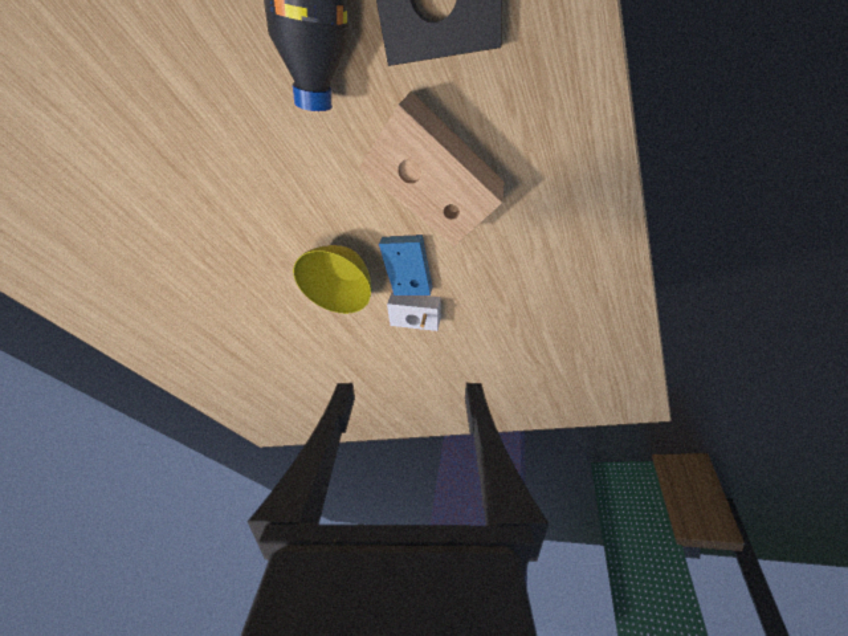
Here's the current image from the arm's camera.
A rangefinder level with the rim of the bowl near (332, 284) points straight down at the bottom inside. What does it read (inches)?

Approx. 1.6 inches.

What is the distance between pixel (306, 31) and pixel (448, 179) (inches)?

Approx. 5.4 inches.

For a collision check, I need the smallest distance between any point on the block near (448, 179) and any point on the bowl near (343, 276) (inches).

Approx. 3.7 inches.

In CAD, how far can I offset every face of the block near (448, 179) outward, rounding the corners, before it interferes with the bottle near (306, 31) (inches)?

Approx. 1.7 inches.

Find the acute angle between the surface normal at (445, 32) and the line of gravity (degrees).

Approx. 0°.

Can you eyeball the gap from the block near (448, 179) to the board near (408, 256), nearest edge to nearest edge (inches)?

Approx. 1.5 inches.

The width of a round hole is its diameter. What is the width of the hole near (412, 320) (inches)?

Approx. 0.8 inches.

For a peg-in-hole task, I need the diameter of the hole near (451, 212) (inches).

Approx. 0.6 inches.

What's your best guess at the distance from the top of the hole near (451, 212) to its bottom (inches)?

Approx. 0.6 inches.

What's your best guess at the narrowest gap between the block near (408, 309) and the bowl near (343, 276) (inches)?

Approx. 1.1 inches.

